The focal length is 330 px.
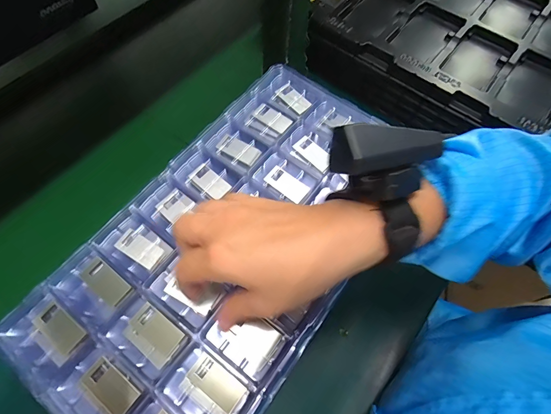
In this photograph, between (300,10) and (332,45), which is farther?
(332,45)

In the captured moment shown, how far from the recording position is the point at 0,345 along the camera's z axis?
254mm

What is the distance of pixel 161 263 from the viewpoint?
295 millimetres

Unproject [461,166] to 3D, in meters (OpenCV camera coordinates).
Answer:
(0.122, -0.026, 0.216)

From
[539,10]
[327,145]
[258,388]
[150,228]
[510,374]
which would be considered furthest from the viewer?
[539,10]

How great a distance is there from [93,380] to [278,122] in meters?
0.29

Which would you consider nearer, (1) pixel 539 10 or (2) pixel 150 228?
(2) pixel 150 228

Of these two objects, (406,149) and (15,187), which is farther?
(15,187)

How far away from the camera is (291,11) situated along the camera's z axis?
1.216 feet

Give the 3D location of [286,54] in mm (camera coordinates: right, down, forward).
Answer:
(14, -196, 420)

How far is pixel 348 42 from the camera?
18.64 inches

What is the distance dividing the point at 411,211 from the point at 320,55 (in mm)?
393

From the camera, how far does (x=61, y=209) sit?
62.9 centimetres

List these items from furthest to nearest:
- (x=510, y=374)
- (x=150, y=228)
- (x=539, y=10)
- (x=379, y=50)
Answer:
(x=539, y=10) > (x=379, y=50) > (x=150, y=228) > (x=510, y=374)

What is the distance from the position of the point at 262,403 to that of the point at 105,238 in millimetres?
197

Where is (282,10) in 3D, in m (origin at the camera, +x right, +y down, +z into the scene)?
(0.008, -0.226, 0.375)

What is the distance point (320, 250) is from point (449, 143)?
12.6 centimetres

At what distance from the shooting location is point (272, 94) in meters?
0.39

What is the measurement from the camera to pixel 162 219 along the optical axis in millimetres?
314

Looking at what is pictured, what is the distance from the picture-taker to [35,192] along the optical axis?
609mm

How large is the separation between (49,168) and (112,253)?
47.3cm

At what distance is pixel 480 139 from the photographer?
228mm

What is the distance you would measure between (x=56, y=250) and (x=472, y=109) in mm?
733
